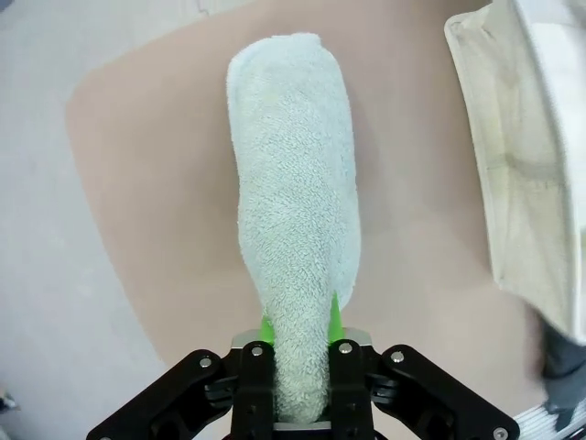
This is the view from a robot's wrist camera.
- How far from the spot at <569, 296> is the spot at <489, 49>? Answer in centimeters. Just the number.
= 19.4
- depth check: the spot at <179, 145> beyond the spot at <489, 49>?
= Yes.
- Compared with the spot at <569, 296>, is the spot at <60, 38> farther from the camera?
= Yes.
